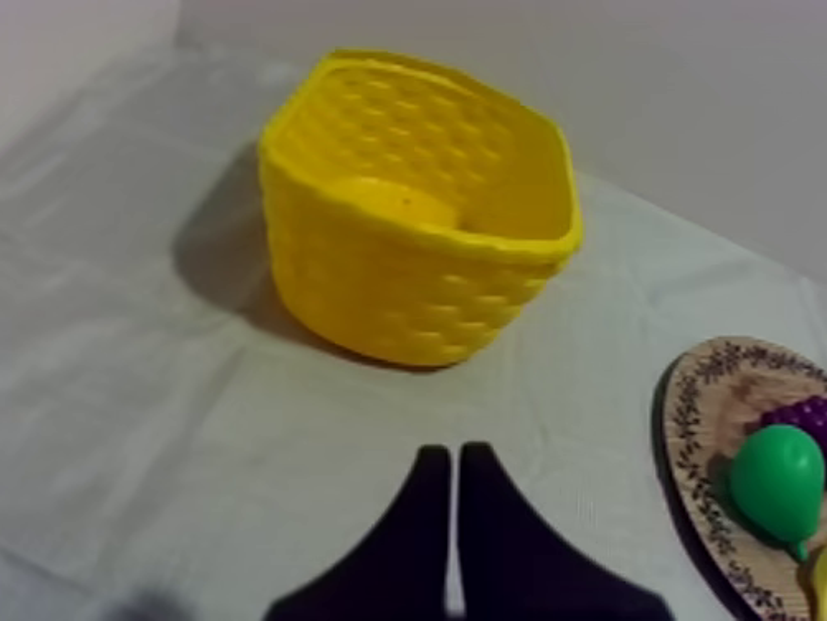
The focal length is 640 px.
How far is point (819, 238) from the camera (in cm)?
68.7
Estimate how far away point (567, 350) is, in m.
0.460
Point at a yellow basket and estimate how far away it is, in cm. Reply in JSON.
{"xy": [392, 263], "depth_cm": 32.2}
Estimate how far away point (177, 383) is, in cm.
33.5
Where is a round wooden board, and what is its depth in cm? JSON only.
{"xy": [738, 375], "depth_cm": 48.7}
